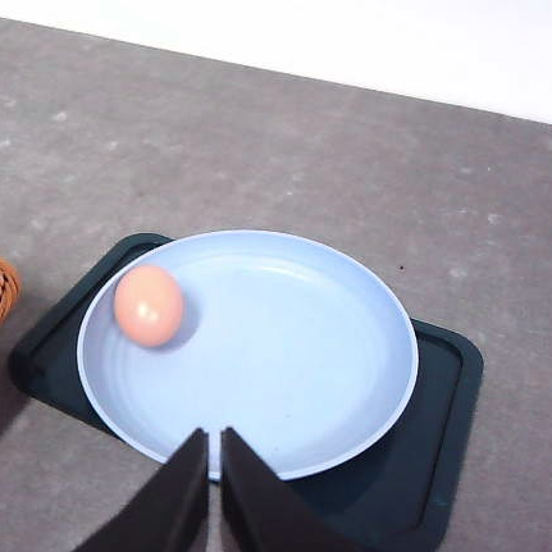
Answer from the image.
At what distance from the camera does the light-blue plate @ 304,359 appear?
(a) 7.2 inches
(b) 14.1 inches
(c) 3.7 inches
b
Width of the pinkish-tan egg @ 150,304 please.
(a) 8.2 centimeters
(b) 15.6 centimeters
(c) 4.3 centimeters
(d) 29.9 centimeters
c
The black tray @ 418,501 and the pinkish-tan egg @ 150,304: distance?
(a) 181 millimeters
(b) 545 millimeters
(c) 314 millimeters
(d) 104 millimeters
a
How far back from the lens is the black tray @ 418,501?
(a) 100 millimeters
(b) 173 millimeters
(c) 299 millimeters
c
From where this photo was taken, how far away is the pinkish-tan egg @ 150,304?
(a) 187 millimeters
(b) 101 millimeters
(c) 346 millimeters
c
